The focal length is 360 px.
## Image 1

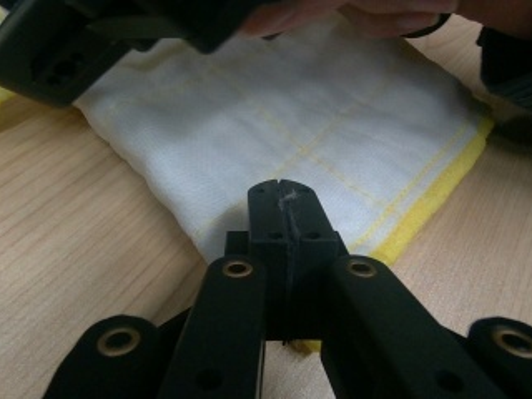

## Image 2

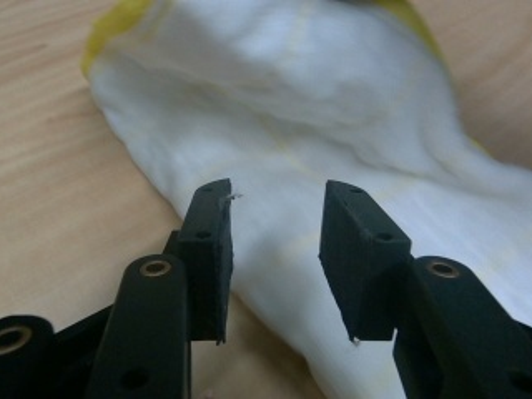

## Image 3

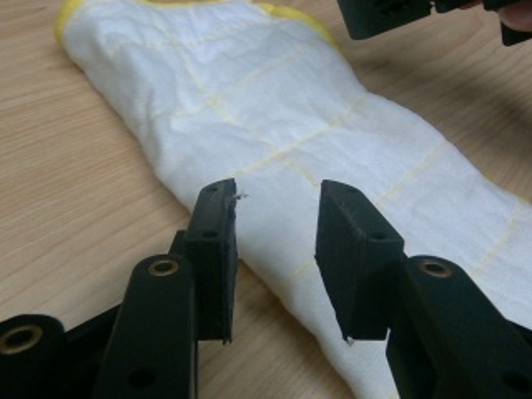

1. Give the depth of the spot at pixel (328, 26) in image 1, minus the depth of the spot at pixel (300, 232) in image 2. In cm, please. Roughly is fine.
6 cm
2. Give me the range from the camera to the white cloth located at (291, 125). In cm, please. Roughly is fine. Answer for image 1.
About 14 cm
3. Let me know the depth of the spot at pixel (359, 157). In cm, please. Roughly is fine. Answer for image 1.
About 14 cm
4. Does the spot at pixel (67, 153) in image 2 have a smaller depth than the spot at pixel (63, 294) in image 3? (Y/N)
N
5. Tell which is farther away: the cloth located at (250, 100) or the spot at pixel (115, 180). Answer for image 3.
The cloth located at (250, 100)
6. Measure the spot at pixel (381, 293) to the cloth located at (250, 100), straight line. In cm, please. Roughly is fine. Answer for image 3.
About 13 cm
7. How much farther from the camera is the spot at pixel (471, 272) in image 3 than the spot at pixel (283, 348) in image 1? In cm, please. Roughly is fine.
6 cm
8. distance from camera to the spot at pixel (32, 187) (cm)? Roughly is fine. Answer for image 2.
About 14 cm
